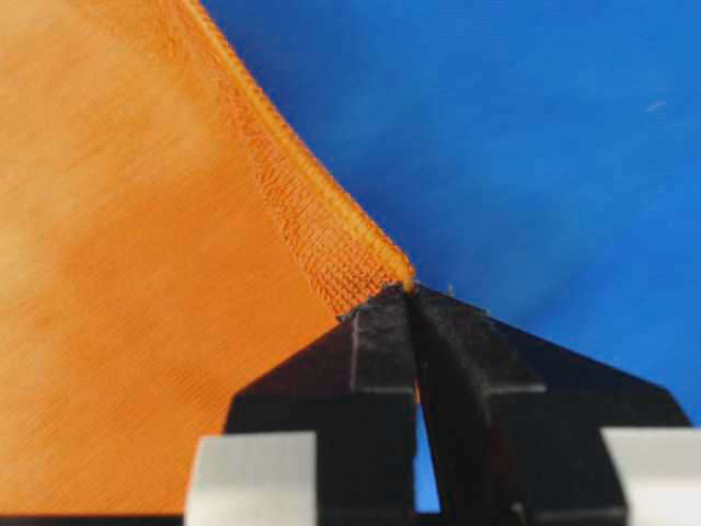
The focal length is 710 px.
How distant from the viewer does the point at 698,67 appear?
22.1 centimetres

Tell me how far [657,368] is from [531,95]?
0.091 meters

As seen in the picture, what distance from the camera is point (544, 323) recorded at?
0.209m

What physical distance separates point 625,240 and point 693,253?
20 mm

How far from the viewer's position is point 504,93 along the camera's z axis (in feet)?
0.736

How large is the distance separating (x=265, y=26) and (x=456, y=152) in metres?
0.077

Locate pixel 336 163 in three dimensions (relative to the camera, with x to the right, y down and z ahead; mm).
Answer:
(-3, -34, 224)

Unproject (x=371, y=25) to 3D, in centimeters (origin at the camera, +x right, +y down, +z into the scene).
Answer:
(0.8, -8.1, 23.3)

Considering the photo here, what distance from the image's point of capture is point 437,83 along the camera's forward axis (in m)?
0.227

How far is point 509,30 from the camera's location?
0.750 ft

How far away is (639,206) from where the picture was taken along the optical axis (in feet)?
0.705

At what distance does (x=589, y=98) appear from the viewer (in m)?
0.222

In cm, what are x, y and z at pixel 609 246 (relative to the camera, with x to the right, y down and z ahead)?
(7.9, -0.8, 21.3)

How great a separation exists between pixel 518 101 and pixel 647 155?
42 millimetres

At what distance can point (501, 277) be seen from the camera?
21.3 cm

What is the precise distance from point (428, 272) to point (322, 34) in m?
0.087

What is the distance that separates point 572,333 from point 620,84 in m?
0.080

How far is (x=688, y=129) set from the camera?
21.8 centimetres
